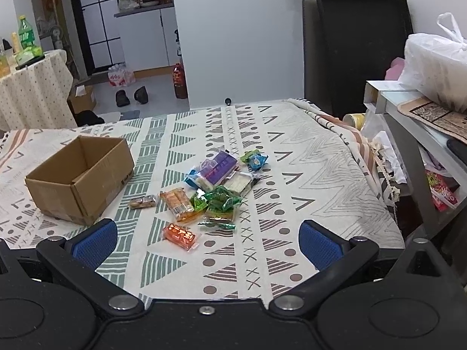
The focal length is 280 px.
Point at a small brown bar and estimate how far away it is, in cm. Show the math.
Pixel: (143, 201)
Opposite edges: (128, 204), (156, 200)
Size in the image = √((156 - 128)² + (204 - 200)²) = 28 px
Physical size ≈ 5.7 cm
Depth = focal length × physical size / size in the image = 280 × 5.7 / 28 = 57.0 cm
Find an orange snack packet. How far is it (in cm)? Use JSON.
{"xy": [181, 235], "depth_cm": 44.7}
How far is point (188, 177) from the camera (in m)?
0.575
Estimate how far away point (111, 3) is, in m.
3.011
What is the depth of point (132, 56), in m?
2.917
